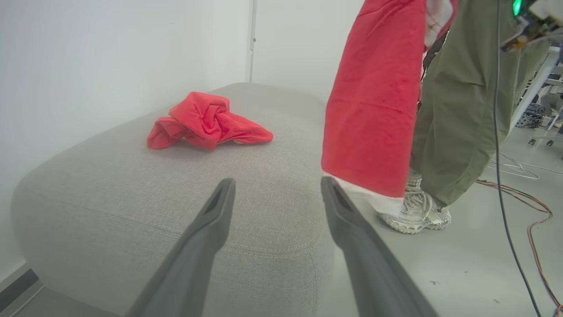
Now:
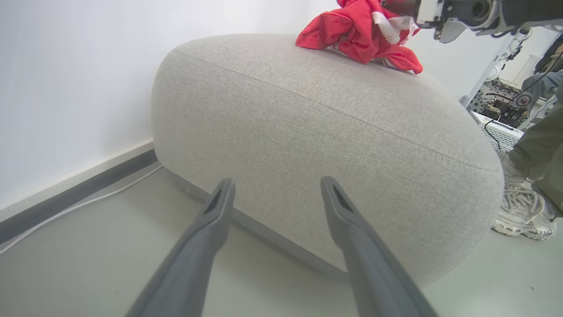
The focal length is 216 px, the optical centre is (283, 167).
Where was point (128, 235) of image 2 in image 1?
out of view
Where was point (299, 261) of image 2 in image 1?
out of view
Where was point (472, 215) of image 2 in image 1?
[292, 294]
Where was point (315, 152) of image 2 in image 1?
[153, 270]
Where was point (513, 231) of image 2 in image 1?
[415, 229]
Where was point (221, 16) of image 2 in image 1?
[92, 106]
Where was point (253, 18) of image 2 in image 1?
[134, 93]
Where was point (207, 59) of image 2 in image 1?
[47, 193]
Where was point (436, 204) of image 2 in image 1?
[259, 294]
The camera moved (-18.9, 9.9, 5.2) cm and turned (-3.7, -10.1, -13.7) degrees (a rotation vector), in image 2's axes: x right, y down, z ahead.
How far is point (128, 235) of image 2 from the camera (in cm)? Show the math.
In image 1: out of view, so can't triangulate
Estimated depth ≈ 41.2 cm
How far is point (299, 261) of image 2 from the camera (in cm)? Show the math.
In image 1: out of view, so can't triangulate
Estimated depth ≈ 46.3 cm
